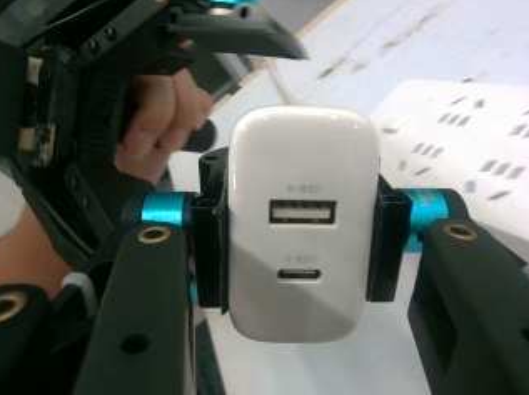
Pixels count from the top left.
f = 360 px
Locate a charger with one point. (301, 222)
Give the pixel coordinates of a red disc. No red disc visible
